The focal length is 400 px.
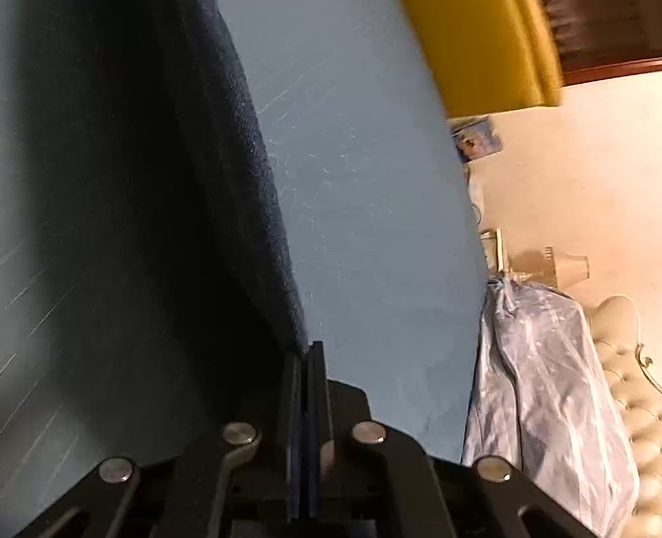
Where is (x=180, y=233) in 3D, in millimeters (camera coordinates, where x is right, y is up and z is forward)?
(-97, 22, 244)

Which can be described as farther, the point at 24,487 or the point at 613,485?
the point at 613,485

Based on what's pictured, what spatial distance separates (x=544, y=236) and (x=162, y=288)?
240.8 cm

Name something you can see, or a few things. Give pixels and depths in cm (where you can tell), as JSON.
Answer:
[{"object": "pants", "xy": [217, 103], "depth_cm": 11.8}, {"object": "tufted headboard", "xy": [658, 452]}, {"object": "bed", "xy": [346, 168], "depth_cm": 49.3}]

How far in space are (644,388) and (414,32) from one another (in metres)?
1.757

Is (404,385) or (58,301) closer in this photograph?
(58,301)

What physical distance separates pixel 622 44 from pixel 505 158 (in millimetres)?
1770

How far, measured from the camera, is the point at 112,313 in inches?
7.61

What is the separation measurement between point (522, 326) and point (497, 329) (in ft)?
0.328

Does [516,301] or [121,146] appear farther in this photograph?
[516,301]

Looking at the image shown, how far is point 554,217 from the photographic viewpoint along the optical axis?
2.090 meters

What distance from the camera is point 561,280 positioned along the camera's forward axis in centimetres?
208.6

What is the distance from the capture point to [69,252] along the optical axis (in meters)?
0.174

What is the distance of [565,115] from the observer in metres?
1.752

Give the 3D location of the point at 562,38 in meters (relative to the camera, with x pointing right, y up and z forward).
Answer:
(1.795, 1.729, 2.314)

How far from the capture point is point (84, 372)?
17.2 centimetres

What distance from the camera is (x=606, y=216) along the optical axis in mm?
1949

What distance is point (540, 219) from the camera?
7.007ft
